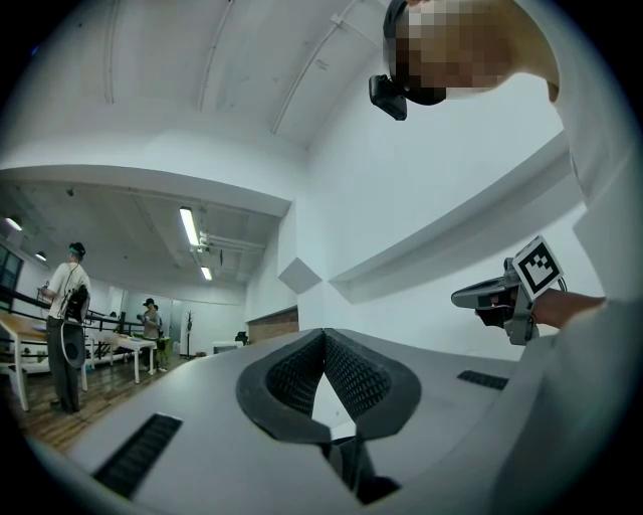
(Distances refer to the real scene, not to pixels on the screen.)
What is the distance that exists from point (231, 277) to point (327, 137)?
5845 mm

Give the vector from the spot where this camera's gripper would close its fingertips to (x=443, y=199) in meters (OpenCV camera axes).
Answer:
(0.389, -0.236, 0.293)

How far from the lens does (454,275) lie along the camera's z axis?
464 millimetres

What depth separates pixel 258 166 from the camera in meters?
1.195

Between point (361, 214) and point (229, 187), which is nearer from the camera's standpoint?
point (361, 214)

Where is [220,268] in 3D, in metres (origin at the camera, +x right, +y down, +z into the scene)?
(-3.050, 0.377, 4.092)

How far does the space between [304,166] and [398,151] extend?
121.2 centimetres

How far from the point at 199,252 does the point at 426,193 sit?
4354 mm

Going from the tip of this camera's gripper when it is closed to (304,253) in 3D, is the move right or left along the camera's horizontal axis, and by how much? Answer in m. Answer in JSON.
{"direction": "left", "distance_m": 0.112}

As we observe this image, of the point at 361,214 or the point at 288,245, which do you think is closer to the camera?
the point at 361,214

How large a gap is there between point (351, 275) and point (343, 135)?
3.657ft

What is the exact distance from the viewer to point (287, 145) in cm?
157.5

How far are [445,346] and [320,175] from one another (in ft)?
4.656

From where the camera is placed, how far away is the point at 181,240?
349.2 cm

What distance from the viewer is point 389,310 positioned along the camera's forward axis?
0.694 meters

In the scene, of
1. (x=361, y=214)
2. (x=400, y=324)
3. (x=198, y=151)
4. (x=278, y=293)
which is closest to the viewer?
(x=400, y=324)

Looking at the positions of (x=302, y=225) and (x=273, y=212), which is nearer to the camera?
(x=302, y=225)

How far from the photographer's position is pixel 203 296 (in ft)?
16.015

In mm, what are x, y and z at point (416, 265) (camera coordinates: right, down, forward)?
(418, 42, 611)

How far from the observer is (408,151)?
1.766 ft

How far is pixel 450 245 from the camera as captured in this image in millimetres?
491

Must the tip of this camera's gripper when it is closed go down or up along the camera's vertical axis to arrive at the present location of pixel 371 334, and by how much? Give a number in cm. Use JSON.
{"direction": "down", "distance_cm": 37.7}

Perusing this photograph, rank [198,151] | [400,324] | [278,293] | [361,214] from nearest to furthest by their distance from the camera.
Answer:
[400,324]
[361,214]
[198,151]
[278,293]

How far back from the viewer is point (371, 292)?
2.660ft

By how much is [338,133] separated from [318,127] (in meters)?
0.633

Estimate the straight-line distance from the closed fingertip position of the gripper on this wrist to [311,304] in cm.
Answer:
90.2

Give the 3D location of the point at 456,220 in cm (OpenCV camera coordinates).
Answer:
(48.2, -12.5, 43.4)
